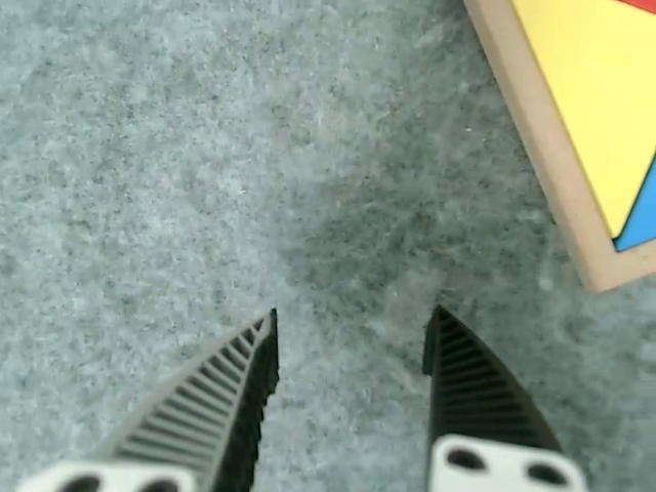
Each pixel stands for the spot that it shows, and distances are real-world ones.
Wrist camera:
The point at (407, 76) and the point at (476, 287) are 0.07 m apart.
In this image, the depth of the point at (545, 149) is roughly 0.13 m.
The camera sees the point at (407, 76) at a depth of 0.14 m.
The range from the camera to the point at (530, 357) is 0.13 m.
The camera sees the point at (433, 243) at a depth of 0.14 m.
In this image, the depth of the point at (607, 97) is roughly 0.13 m.
